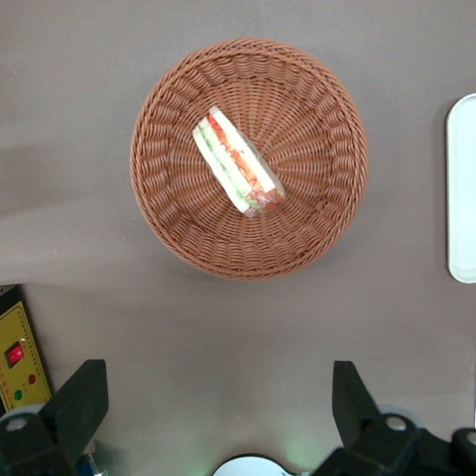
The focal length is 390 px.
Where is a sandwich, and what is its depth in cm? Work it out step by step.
Position in the image: (238, 165)
Opposite edges: (215, 176), (254, 149)
Apparent size = √((254 − 215)² + (176 − 149)²) = 47 px
Actual size ≈ 5.2 cm
Distance = focal length × actual size / apparent size = 390 × 5.2 / 47 = 43.1 cm
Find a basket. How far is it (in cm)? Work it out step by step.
Position in the image: (160, 198)
Opposite edges: (248, 39), (248, 279)
Apparent size = 279 − 39 = 240 px
Actual size ≈ 28.9 cm
Distance = focal length × actual size / apparent size = 390 × 28.9 / 240 = 47.0 cm
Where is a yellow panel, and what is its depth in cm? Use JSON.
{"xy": [9, 340], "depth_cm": 53.8}
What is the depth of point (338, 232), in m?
0.494
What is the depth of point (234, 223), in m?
0.536
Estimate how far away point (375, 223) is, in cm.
55.0
